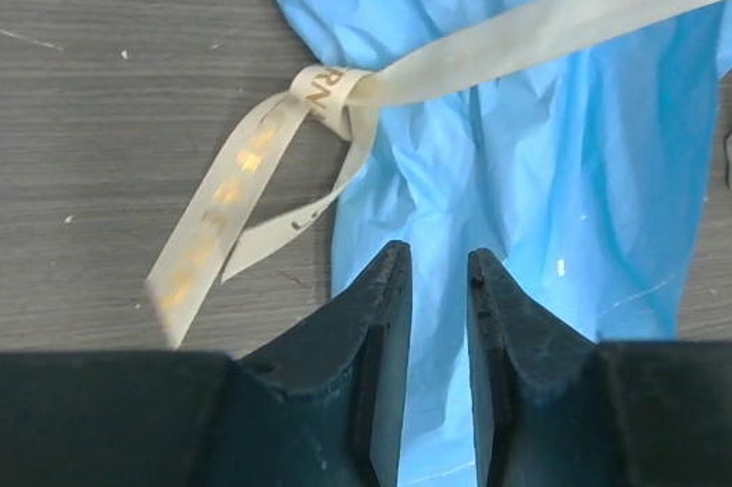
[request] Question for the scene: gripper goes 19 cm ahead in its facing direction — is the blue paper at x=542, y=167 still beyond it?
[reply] nope
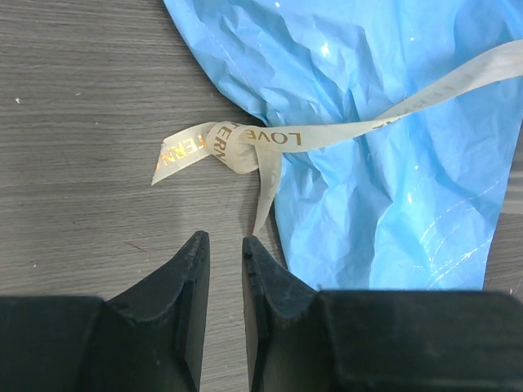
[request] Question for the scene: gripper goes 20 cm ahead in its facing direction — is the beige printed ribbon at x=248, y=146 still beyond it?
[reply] nope
